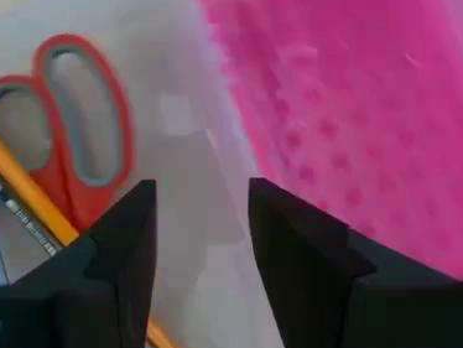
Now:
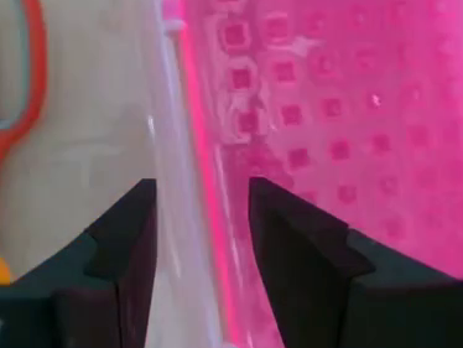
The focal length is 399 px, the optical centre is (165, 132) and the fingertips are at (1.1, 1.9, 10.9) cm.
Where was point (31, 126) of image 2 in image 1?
[126, 179]
